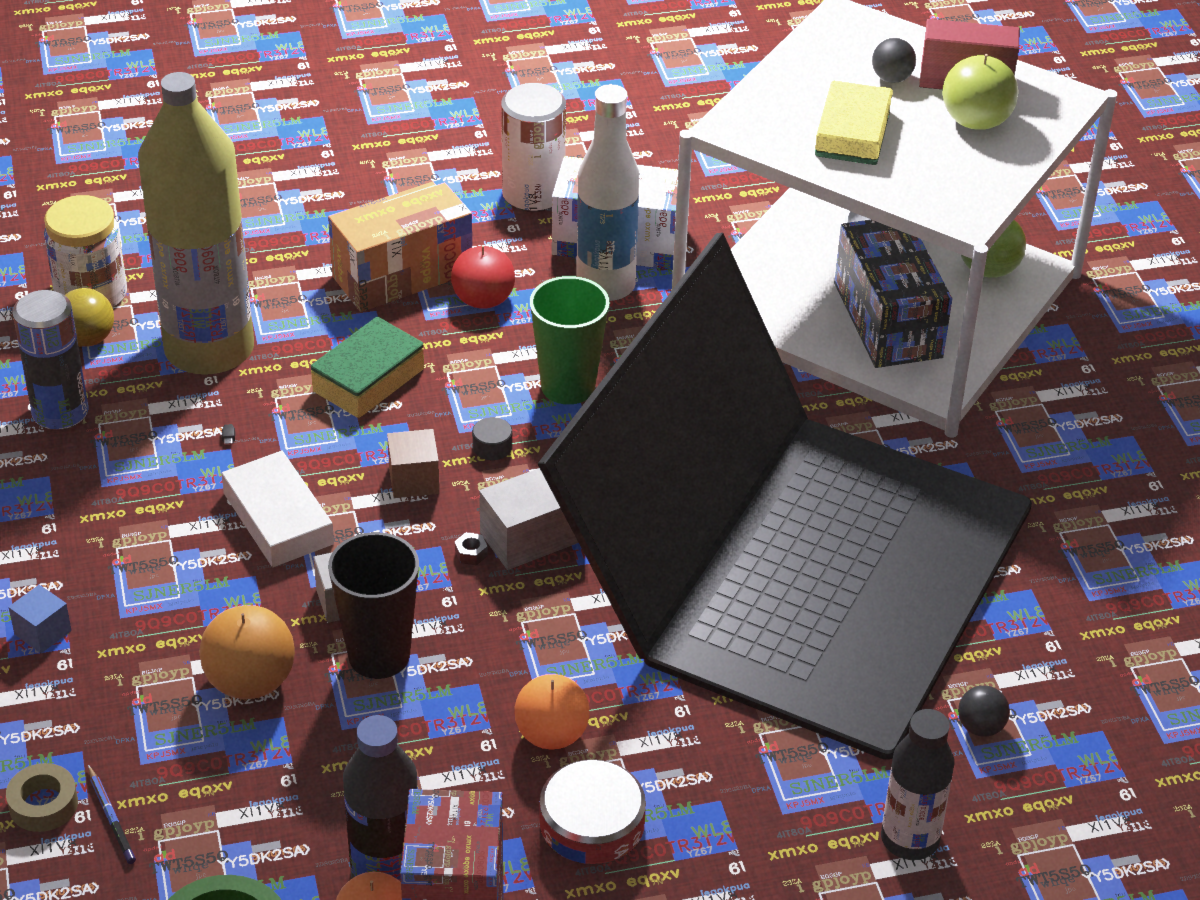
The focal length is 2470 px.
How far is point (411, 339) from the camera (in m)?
2.375
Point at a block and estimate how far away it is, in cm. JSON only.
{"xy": [964, 45], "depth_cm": 232.5}
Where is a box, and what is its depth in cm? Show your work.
Position in the image: (892, 293)
Opposite edges: (848, 311), (936, 269)
Size in pixels = √((936 - 848)² + (311 - 269)²) = 98 px
Actual size ≈ 10.0 cm
Depth = focal length · actual size / size in pixels = 2470 · 10.0 / 98 = 252.0 cm
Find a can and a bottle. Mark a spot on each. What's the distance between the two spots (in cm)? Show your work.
Can: pixel (50, 359), depth ≈ 225.8 cm
Bottle: pixel (195, 234), depth ≈ 226.6 cm
Gap in the image plane ≈ 17.5 cm
Depth gap = 226.6 - 225.8 = 0.8 cm
Straight-line distance = √(gap in the image plane² + depth gap²) = √(17.5² + 0.8²) = 17.5 cm
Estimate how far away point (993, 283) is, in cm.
248.4
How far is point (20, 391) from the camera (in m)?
2.362
